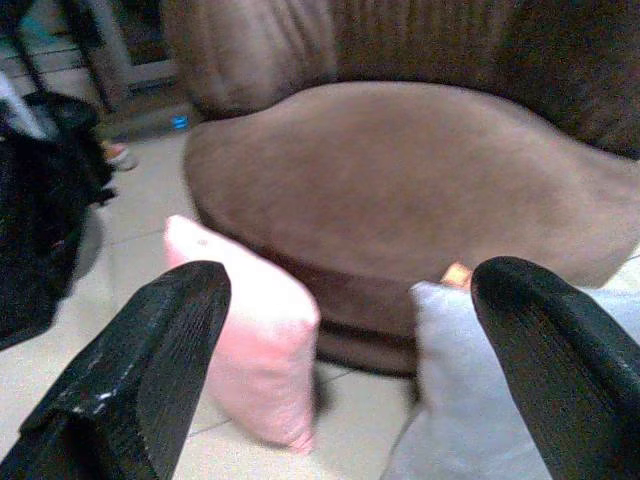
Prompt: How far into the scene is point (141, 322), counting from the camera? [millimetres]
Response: 68 millimetres

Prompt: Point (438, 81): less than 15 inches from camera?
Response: no

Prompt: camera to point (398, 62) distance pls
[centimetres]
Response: 83.8 centimetres

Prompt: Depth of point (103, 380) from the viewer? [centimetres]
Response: 5.8 centimetres

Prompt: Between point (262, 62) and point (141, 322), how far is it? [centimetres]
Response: 75.8 centimetres

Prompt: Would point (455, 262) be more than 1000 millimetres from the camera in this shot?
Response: no

